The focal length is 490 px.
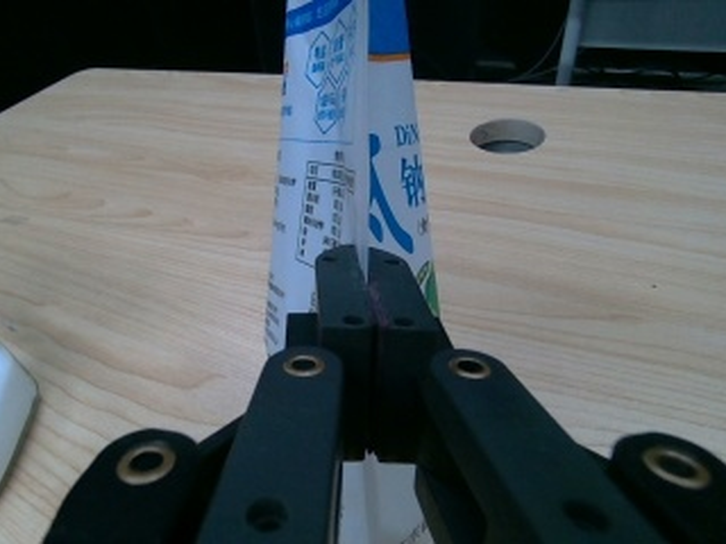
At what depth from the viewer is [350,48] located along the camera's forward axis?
0.110 m

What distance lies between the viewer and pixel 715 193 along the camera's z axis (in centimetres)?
28.0

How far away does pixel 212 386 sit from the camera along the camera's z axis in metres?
0.219

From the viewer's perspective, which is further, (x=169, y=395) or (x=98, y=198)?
(x=98, y=198)

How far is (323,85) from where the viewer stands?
118mm

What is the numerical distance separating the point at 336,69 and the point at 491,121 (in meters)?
0.279

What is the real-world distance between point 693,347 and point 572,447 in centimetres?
18.6

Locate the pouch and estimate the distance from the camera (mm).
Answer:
[348,137], 118 mm

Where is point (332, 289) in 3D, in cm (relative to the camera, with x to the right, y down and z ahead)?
(-0.6, 0.3, 9.3)

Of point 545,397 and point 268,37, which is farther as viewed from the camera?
point 268,37

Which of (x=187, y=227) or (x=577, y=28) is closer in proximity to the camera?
(x=187, y=227)

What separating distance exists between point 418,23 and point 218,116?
1.151 m

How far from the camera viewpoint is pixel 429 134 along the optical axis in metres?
0.363

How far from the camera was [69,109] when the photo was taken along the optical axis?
1.633ft

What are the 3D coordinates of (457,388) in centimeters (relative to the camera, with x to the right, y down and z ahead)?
(1.3, 1.6, 7.1)

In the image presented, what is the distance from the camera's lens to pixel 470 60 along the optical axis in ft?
4.634

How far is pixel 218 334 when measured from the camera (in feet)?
0.792

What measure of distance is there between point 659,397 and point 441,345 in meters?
0.155
